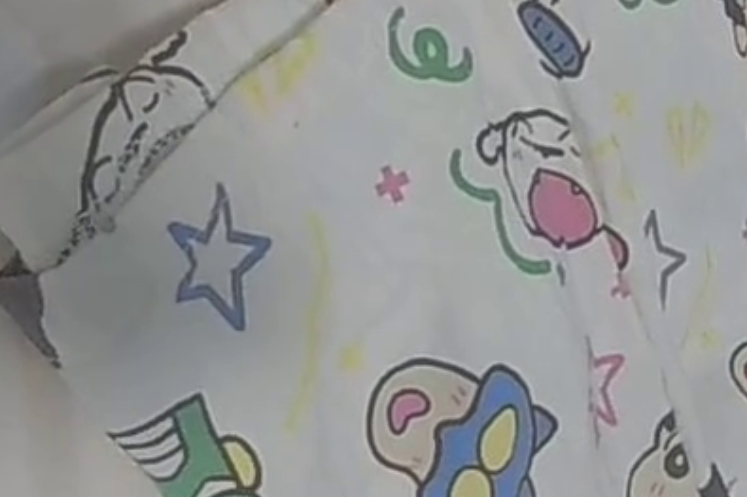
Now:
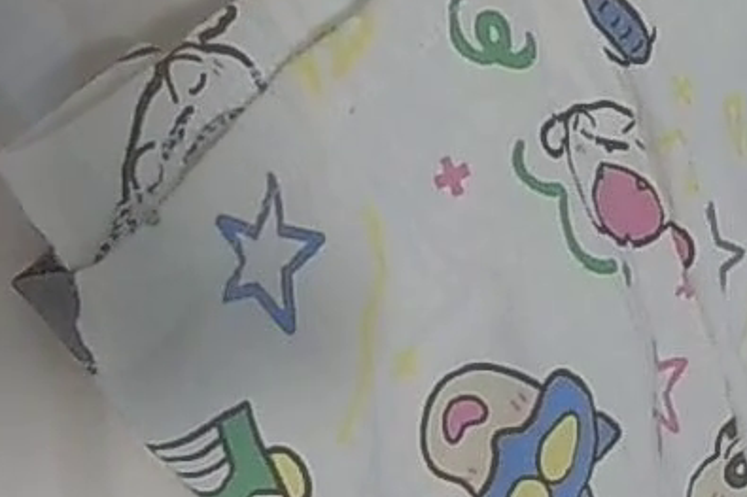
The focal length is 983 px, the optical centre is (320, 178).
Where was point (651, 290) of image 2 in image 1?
[586, 289]
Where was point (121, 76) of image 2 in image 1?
[82, 95]
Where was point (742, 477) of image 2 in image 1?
[680, 468]
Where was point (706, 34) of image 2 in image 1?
[647, 50]
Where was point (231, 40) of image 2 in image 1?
[182, 61]
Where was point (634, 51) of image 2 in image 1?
[569, 64]
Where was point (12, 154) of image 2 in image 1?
out of view
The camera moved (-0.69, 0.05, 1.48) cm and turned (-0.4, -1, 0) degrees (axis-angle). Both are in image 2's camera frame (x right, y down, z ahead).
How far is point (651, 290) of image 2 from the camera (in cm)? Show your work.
Same point in image 1: (586, 289)
Lens distortion: too large to triangulate
Estimated depth ≈ 21.8 cm
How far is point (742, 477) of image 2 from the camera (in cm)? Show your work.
Same point in image 1: (680, 468)
Lens distortion: too large to triangulate
Estimated depth ≈ 24.5 cm
